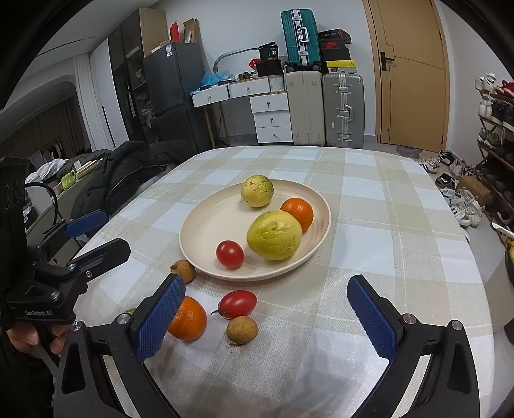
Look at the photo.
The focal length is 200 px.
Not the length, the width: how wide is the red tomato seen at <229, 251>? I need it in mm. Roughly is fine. The red tomato seen at <229, 251>: about 32 millimetres.
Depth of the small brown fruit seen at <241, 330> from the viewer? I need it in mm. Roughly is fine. Maybe 142 millimetres.
